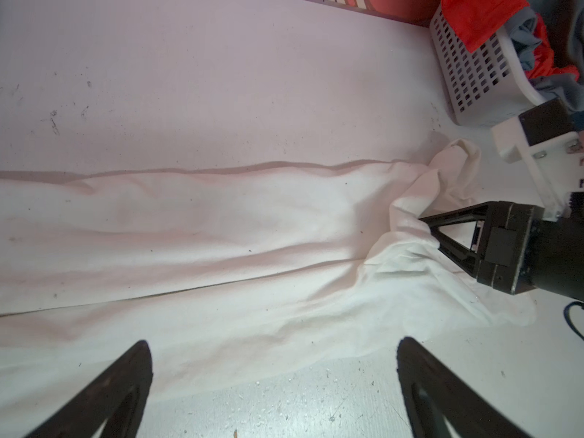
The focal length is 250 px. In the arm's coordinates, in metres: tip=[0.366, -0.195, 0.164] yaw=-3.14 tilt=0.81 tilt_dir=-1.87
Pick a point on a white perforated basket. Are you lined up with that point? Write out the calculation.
White perforated basket: at (492, 92)
Going straight down, the gripper lands at: (220, 322)
Error right in the image: about 0.327 m
Error up in the image: about 0.258 m
Image right, in the arm's axes = (cos(yaw), sin(yaw)) = (cos(-3.14), sin(-3.14)) = (-1.000, -0.002)
Image up, in the arm's axes = (-sin(yaw), cos(yaw)) = (0.002, -1.000)
Move = error right * image right + error up * image up = 0.327 * (-1.000, -0.002) + 0.258 * (0.002, -1.000) = (-0.326, -0.259) m
Target = tip + move = (0.366, -0.195) + (-0.326, -0.259) = (0.040, -0.454) m
Length of the move = sqrt((-0.326)^2 + (-0.259)^2) = 0.416 m
Lined up (within 0.02 m)? 0.416 >= 0.02, so no
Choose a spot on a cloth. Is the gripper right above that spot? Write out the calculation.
Cloth: at (270, 271)
Going straight down, the gripper lands at: (220, 322)
Error right in the image: about 0.048 m
Error up in the image: about 0.045 m
Image right, in the arm's axes = (cos(yaw), sin(yaw)) = (cos(-3.14), sin(-3.14)) = (-1.000, -0.002)
Image up, in the arm's axes = (-sin(yaw), cos(yaw)) = (0.002, -1.000)
Move = error right * image right + error up * image up = 0.048 * (-1.000, -0.002) + 0.045 * (0.002, -1.000) = (-0.048, -0.045) m
Target = tip + move = (0.366, -0.195) + (-0.048, -0.045) = (0.318, -0.240) m
Length of the move = sqrt((-0.048)^2 + (-0.045)^2) = 0.066 m
Lined up (within 0.02 m)? 0.066 >= 0.02, so no
